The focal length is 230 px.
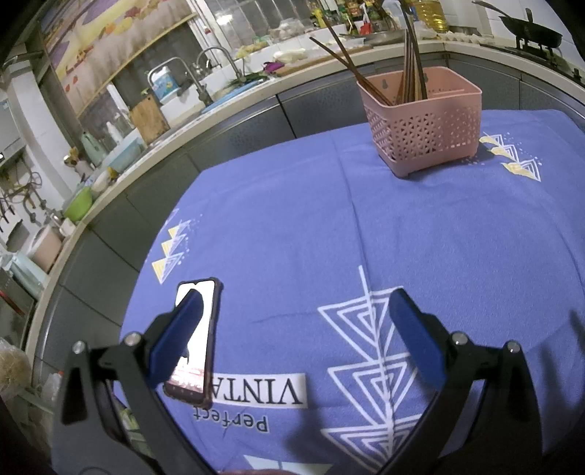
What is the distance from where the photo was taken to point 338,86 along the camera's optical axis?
656mm

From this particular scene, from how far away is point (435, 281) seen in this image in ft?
0.594

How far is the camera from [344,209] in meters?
0.279

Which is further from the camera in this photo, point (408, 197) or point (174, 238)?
point (174, 238)

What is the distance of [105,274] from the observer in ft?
3.056

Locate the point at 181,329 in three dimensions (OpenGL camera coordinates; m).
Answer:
(-0.050, -0.042, -0.082)

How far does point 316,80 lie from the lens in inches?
25.00

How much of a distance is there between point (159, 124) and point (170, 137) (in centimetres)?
50.3

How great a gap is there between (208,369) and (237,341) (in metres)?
0.050

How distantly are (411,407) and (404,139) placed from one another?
0.283 metres

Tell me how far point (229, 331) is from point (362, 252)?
0.171m

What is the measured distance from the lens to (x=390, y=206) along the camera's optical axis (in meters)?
0.255

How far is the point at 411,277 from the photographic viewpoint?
19.4 cm

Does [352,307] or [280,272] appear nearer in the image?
[352,307]

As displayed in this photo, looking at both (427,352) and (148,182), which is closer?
(427,352)

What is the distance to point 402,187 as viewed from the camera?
26.6cm

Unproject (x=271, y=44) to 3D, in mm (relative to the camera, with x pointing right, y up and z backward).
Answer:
(-133, 1029, -914)
